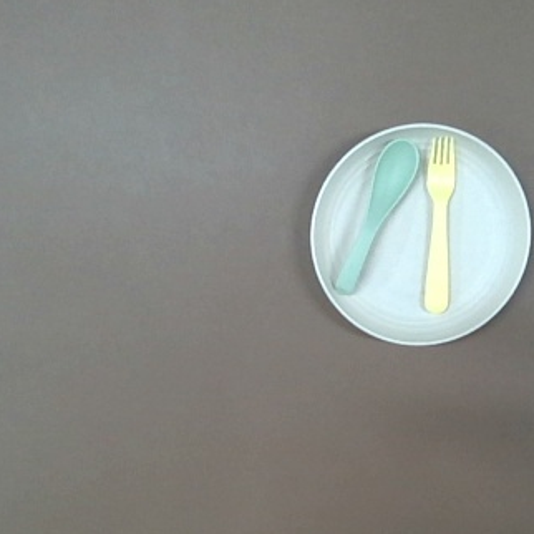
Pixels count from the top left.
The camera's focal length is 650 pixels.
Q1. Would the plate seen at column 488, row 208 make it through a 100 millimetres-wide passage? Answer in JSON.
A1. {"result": false}

